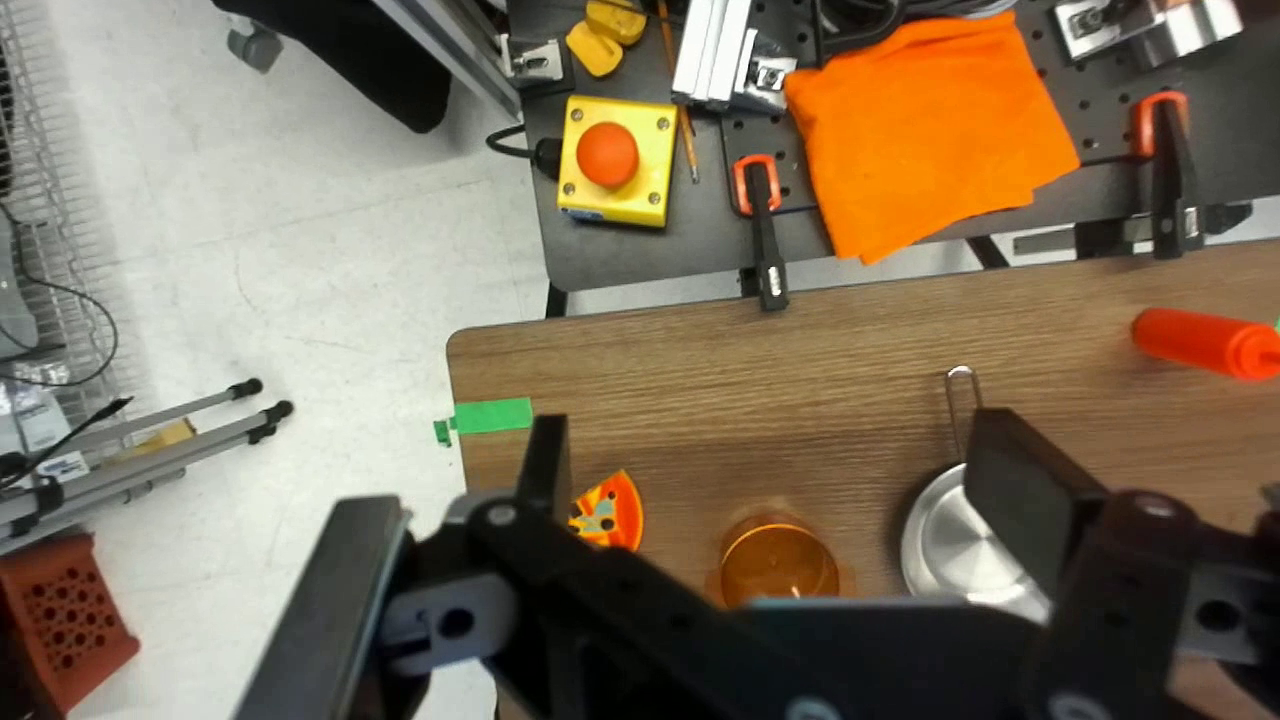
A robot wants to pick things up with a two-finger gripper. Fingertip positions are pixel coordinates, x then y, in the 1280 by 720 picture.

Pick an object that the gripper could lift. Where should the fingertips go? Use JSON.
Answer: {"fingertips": [[555, 157], [685, 172]]}

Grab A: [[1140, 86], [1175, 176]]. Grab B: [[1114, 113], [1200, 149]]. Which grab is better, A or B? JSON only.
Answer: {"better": "B", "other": "finger_hits_object"}

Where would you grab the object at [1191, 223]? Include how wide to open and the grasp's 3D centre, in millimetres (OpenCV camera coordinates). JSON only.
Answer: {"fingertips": [[1120, 193], [1206, 186]], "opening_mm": 57, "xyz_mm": [346, -112, 482]}

